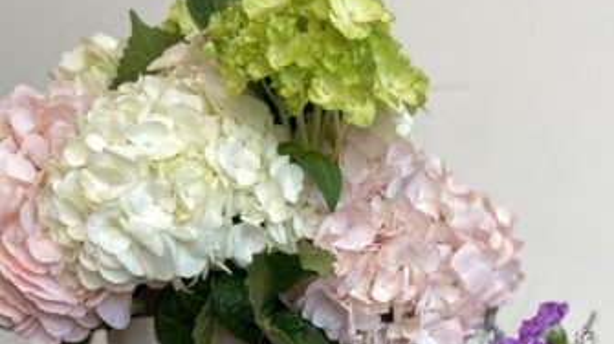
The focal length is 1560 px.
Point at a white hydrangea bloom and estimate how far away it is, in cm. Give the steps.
Position in the image: (173, 183)
Opposite edges: (41, 205), (297, 169)
Apparent size = √((297 − 41)² + (205 − 169)²) = 259 px
Actual size ≈ 15.7 cm
Depth = focal length × actual size ÷ apparent size = 1560 × 15.7 ÷ 259 = 94.6 cm
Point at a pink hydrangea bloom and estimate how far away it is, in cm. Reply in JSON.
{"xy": [407, 258], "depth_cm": 98.8}
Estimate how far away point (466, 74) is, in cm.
131.1
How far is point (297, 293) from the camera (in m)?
1.010
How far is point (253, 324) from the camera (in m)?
0.997
